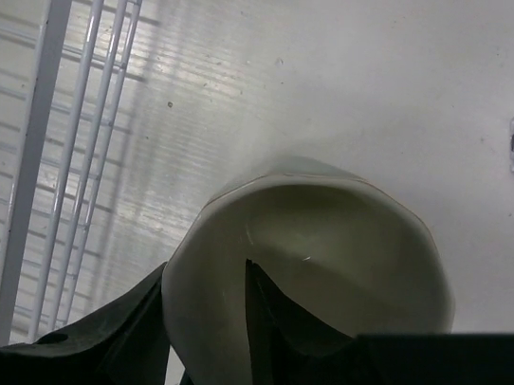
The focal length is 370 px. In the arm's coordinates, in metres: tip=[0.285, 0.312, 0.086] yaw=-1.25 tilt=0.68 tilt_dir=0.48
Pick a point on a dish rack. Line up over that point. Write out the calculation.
Dish rack: pixel (18, 81)
Going straight down, the gripper lands at: (210, 270)
Gap right in the picture ≈ -0.124 m
Gap up in the picture ≈ 0.087 m
Picture right, in the arm's axes = (cos(yaw), sin(yaw)) = (cos(-1.25), sin(-1.25)) = (0.315, -0.949)
Picture up, in the arm's axes = (-sin(yaw), cos(yaw)) = (0.949, 0.315)
Move = gap right × picture right + gap up × picture up = -0.124 × (0.315, -0.949) + 0.087 × (0.949, 0.315) = (0.044, 0.145) m
New position = tip + move = (0.285, 0.312) + (0.044, 0.145) = (0.329, 0.457) m
Distance to move = √(0.044² + 0.145²) = 0.152 m
Lined up already (within 0.02 m)? 0.152 ≥ 0.02, so no
